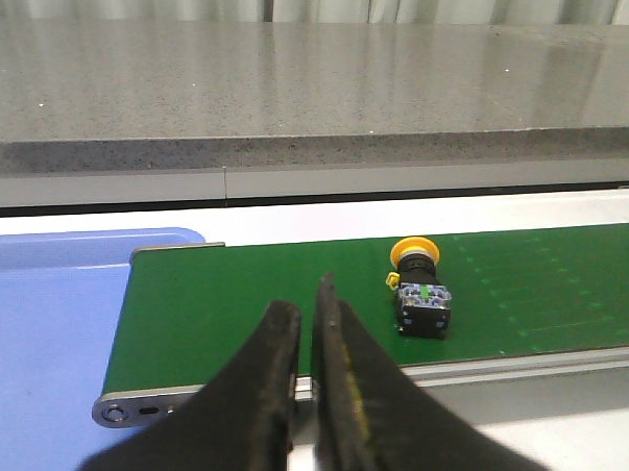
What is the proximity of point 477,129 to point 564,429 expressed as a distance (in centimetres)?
36.0

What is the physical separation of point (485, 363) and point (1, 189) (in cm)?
53.9

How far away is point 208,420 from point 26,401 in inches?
15.37

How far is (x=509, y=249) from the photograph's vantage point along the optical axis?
0.459m

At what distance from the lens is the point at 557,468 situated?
36.8 centimetres

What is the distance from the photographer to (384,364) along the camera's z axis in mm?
87

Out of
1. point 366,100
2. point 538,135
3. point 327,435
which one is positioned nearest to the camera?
point 327,435

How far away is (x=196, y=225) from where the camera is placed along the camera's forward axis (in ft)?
1.960

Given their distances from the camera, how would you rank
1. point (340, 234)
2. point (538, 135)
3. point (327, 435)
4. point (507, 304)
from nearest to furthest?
1. point (327, 435)
2. point (507, 304)
3. point (340, 234)
4. point (538, 135)

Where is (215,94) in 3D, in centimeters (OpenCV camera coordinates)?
(-13.8, -19.7, 70.6)

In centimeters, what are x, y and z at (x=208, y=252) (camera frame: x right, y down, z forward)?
(-9.2, 1.5, 44.3)

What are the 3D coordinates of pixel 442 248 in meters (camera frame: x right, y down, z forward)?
(0.114, 0.011, 0.458)

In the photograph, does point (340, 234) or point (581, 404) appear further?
point (340, 234)

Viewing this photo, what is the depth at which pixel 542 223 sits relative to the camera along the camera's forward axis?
24.66 inches

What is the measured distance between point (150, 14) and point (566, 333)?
3.301 ft

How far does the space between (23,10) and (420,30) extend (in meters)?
0.830

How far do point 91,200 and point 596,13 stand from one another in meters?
1.182

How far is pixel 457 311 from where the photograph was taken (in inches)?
15.36

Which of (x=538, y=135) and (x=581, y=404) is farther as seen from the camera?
(x=538, y=135)

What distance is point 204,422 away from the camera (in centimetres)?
6.8

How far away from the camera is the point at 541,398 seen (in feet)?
1.370

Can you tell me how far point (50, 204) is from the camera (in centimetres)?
59.9

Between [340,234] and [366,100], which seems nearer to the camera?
[340,234]
